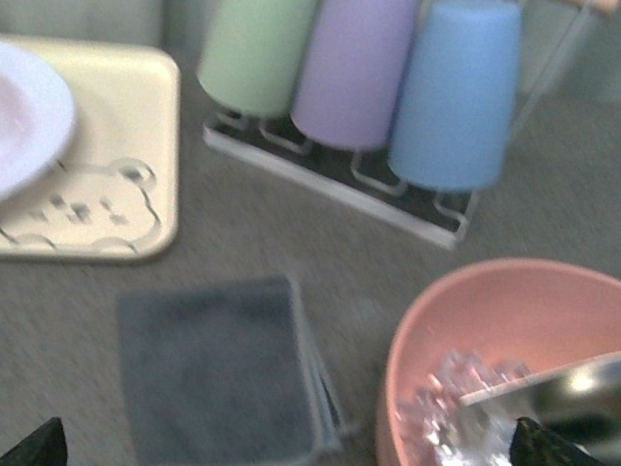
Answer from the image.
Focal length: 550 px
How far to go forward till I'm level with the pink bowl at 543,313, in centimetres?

19.2 centimetres

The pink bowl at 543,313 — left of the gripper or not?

nope

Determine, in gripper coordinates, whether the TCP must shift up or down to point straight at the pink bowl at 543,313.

down

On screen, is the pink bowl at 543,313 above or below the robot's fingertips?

above

